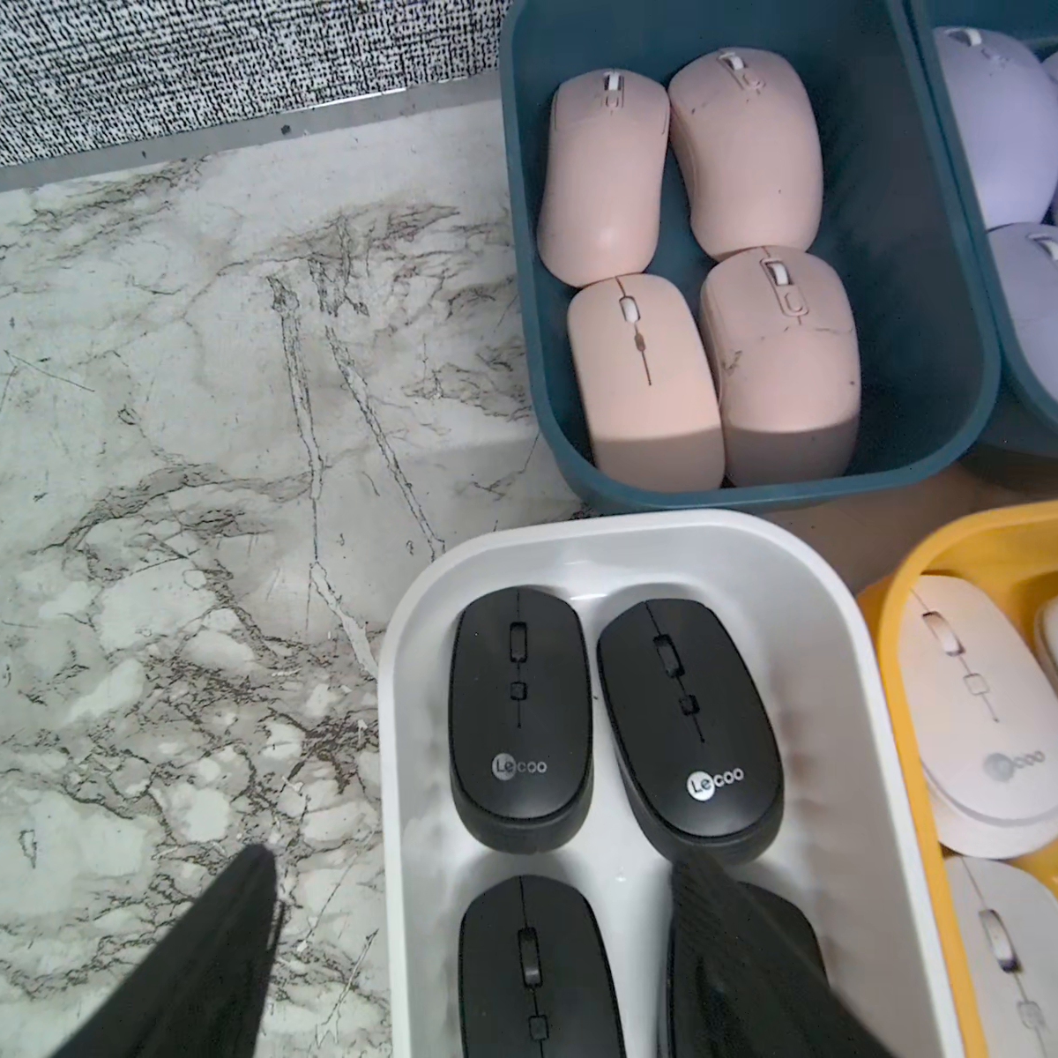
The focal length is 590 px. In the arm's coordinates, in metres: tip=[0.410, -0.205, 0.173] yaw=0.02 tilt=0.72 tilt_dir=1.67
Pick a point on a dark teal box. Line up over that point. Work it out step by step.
Dark teal box: pixel (894, 185)
Where the gripper would land: (482, 777)
Offset right in the picture ≈ 0.167 m
Offset up in the picture ≈ 0.211 m
Picture right, in the arm's axes = (cos(yaw), sin(yaw)) = (cos(0.02), sin(0.02)) = (1.000, 0.020)
Picture up, in the arm's axes = (-sin(yaw), cos(yaw)) = (-0.020, 1.000)
Move = offset right * picture right + offset up * picture up = 0.167 * (1.000, 0.020) + 0.211 * (-0.020, 1.000) = (0.163, 0.214) m
Target = tip + move = (0.410, -0.205) + (0.163, 0.214) = (0.573, 0.009) m
Length of the move = sqrt(0.163^2 + 0.214^2) = 0.269 m
Lined up before the move (within 0.02 m)? 0.269 >= 0.02, so no
